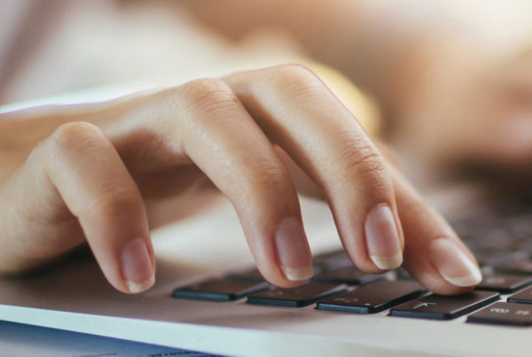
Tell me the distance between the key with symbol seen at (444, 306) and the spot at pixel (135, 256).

0.055 m.

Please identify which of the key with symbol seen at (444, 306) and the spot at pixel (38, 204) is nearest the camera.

The key with symbol seen at (444, 306).

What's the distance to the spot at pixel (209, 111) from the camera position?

0.162 m.

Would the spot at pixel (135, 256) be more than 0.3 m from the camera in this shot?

No.

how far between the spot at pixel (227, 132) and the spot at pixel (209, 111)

0.008 m.

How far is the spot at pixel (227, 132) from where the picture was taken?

0.156 m.

